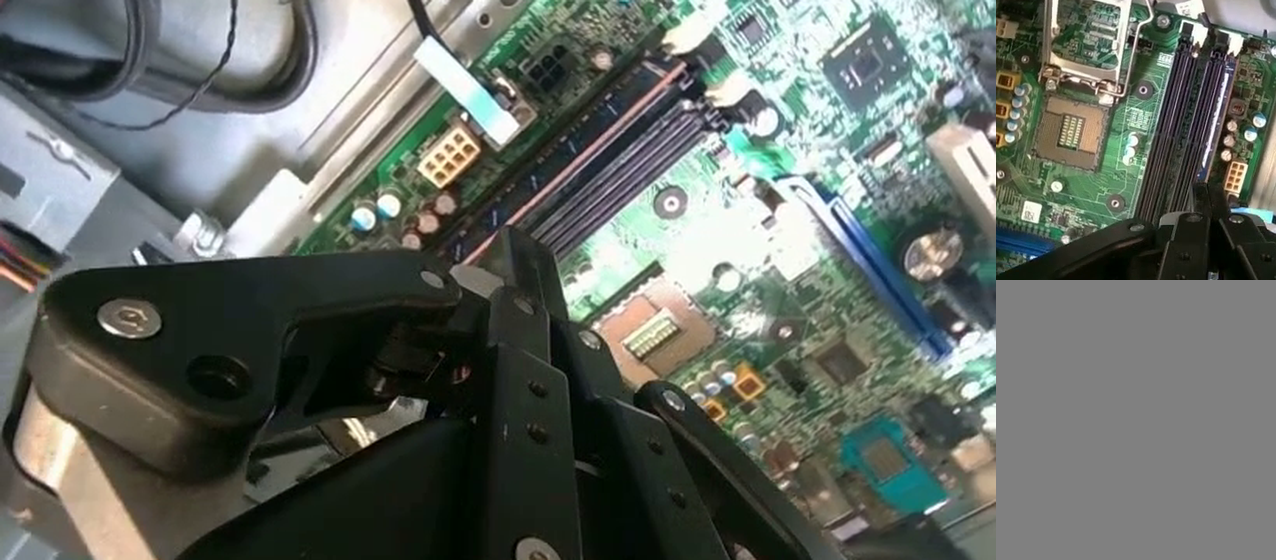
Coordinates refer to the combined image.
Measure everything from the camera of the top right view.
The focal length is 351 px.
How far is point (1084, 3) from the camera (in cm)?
21.1
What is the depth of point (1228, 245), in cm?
10.4
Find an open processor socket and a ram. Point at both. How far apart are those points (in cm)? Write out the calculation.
Open processor socket: pixel (1079, 130), depth ~ 21.9 cm
Ram: pixel (1219, 117), depth ~ 20.2 cm
Gap in the image plane ~ 8.6 cm
Depth gap = 21.9 - 20.2 = 1.7 cm
Total distance = sqrt(gap in the image plane**2 + depth gap**2) = sqrt(8.6**2 + 1.7**2) = 8.8 cm
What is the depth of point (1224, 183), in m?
0.213
